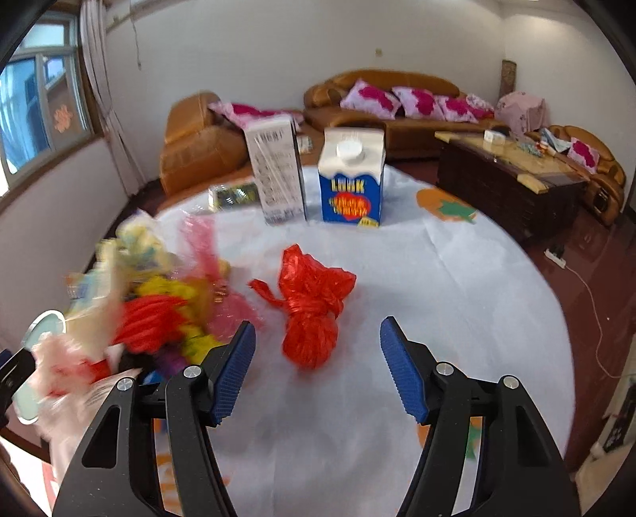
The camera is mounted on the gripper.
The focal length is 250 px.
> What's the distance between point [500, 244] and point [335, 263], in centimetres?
19.9 centimetres.
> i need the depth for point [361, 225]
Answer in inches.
11.4 inches.
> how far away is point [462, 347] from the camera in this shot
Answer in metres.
0.159 metres.
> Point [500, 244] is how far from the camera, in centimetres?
22.7 centimetres.
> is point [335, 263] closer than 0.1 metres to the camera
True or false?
False.
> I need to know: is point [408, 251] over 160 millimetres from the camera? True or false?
True.
